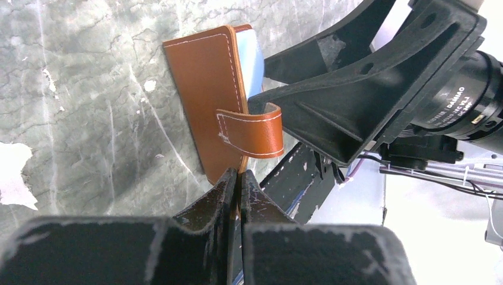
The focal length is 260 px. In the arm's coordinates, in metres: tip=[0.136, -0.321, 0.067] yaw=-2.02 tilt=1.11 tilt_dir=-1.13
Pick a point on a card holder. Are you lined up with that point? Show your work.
Card holder: at (236, 136)
Spot straight below the gripper: (177, 161)
Error right in the image ≈ -0.001 m
Error up in the image ≈ 0.022 m
Image right, in the arm's axes = (cos(yaw), sin(yaw)) = (cos(-2.02), sin(-2.02)) = (-0.434, -0.901)
Image up, in the arm's axes = (-sin(yaw), cos(yaw)) = (0.901, -0.434)
Move = error right * image right + error up * image up = -0.001 * (-0.434, -0.901) + 0.022 * (0.901, -0.434) = (0.020, -0.009) m
Goal = tip + move = (0.136, -0.321) + (0.020, -0.009) = (0.156, -0.330) m
Distance to move = sqrt(0.020^2 + (-0.009)^2) = 0.022 m
Lined up (within 0.02 m)? 0.022 >= 0.02, so no
